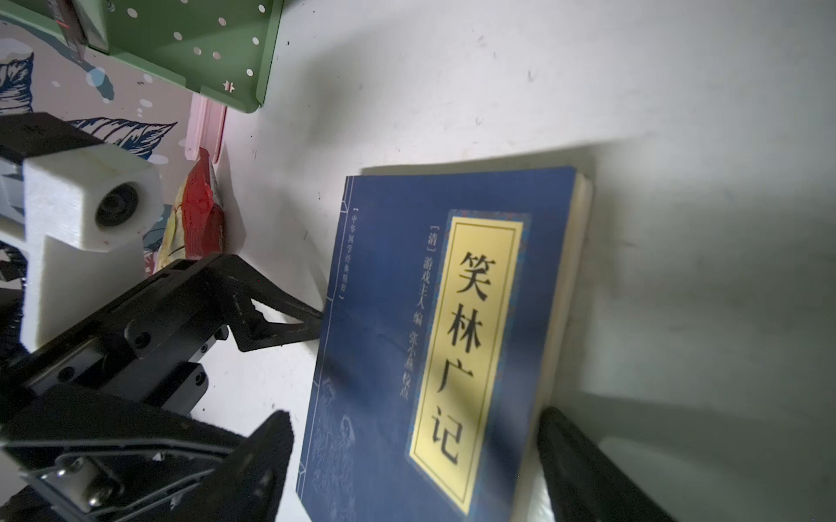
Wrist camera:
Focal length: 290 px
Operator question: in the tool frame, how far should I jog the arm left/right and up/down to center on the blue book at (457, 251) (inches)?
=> right: 0.5 inches; up: 1.7 inches
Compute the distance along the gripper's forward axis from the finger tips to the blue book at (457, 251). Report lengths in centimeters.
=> ~3.0 centimeters
